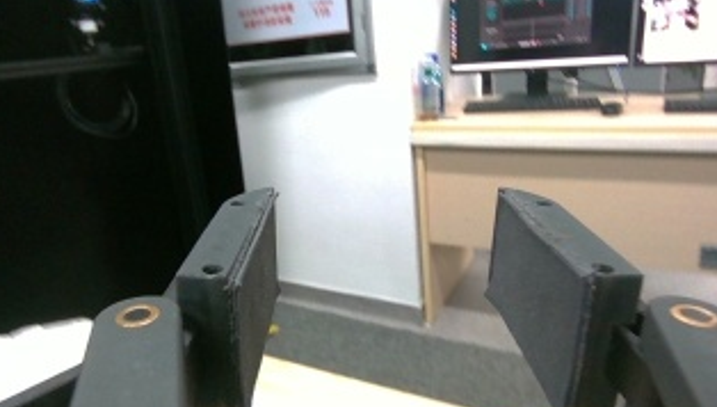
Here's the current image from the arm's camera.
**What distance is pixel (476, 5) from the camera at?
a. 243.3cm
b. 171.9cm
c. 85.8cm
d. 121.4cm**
b

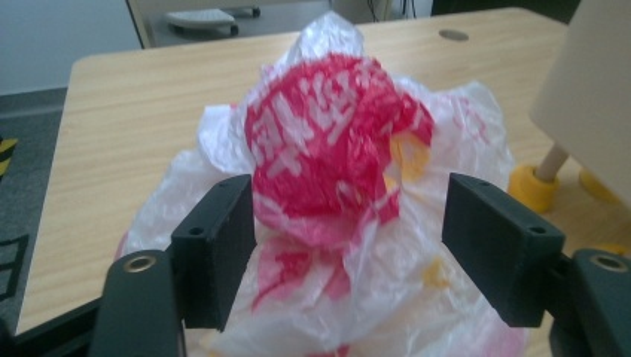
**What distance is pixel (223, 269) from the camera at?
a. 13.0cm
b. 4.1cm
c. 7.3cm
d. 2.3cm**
c

